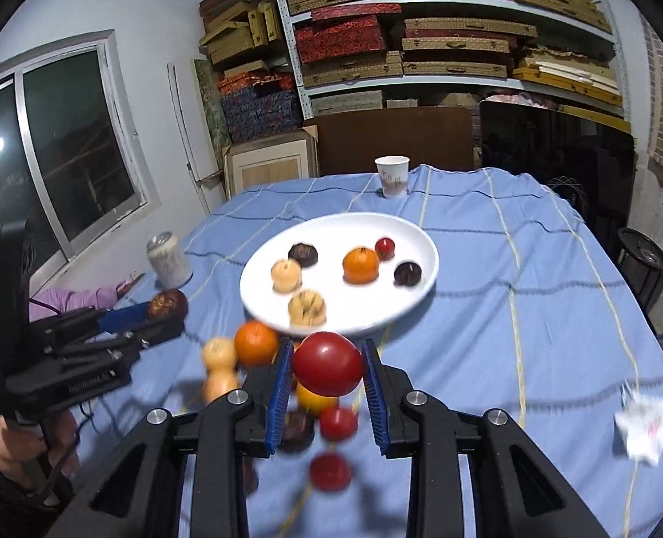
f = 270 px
Is pixel (340, 117) out past 100cm from the camera? Reply YES or NO. YES.
Find the depth of pixel (267, 81). Use centimeters. Leave out the unit. 147.5
camera to the red round fruit near (326, 364) distance pls
Use centimeters. Leave out the unit. 10.5
Estimate the camera's range to pixel (452, 485). Use centimeters. Leave out the unit. 4.0
Which sits closer to the camera, pixel (333, 377) or pixel (353, 170), in this frame? pixel (333, 377)
What distance is there between pixel (340, 117) and the red round fruit near (326, 364)? Use centimeters. Leave out the unit. 146.2
